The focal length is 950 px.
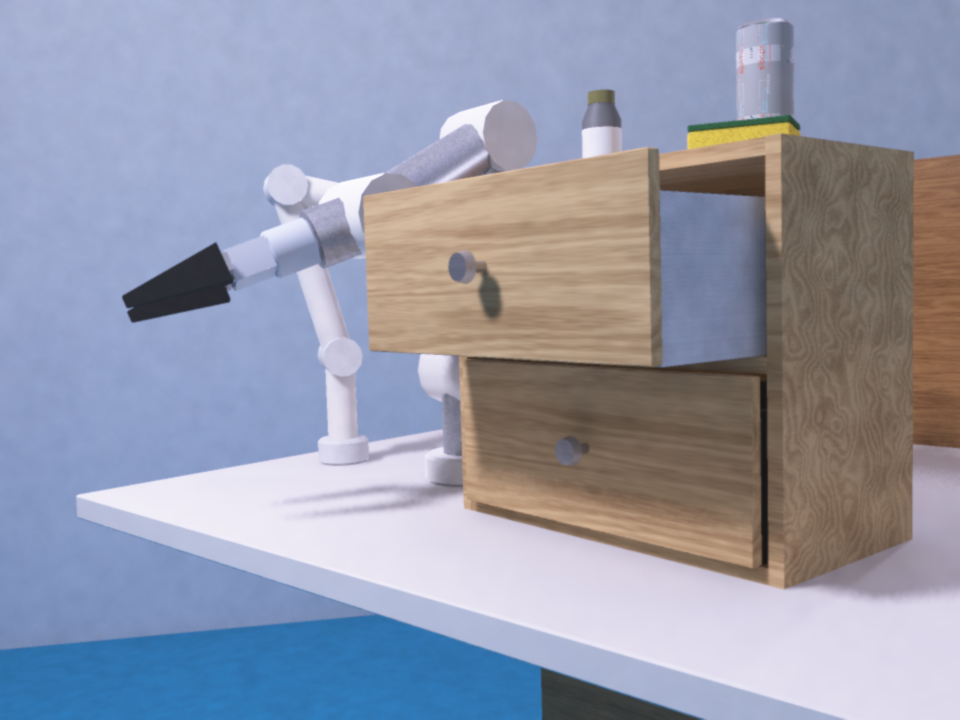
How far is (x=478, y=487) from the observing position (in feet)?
3.326

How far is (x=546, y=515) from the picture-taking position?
0.934 metres

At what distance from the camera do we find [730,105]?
142.76 inches

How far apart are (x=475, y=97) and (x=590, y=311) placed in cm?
288.2

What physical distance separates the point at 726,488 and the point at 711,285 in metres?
0.171

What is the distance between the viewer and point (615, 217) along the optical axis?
0.682 m

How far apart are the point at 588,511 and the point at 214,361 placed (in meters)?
2.653

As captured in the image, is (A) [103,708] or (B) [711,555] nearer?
(B) [711,555]

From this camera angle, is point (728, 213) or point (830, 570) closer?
point (728, 213)

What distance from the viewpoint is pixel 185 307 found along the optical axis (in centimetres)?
100.2

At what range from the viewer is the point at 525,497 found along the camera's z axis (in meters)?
0.957

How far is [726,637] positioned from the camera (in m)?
0.650

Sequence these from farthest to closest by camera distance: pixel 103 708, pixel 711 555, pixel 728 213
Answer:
pixel 103 708
pixel 711 555
pixel 728 213

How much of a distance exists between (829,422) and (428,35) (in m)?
2.918

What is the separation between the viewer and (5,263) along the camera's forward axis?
3183 mm

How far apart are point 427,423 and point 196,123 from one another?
1319 mm

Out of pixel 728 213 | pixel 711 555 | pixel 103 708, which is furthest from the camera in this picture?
pixel 103 708

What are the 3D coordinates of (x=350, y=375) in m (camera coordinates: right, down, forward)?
(-0.183, 0.022, 1.347)

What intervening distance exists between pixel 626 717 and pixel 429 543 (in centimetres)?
102.1

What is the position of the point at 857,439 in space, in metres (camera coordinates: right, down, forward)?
(0.320, 0.067, 0.808)

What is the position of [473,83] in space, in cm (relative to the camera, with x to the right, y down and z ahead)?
(-2.3, -99.5, 343.6)

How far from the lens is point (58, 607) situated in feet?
10.790
